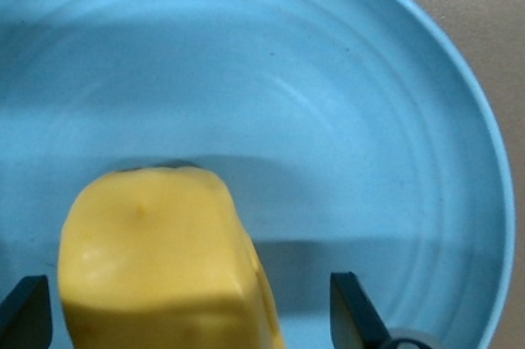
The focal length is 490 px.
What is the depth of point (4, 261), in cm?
16.9
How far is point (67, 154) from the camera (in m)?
0.16
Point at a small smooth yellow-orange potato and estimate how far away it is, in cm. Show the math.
Pixel: (171, 290)
Edge pixels: (58, 288), (271, 288)
Apparent size = 271 - 58 = 213 px
Physical size ≈ 6.0 cm
Depth = focal length · physical size / apparent size = 490 · 6.0 / 213 = 13.8 cm
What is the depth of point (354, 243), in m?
0.16
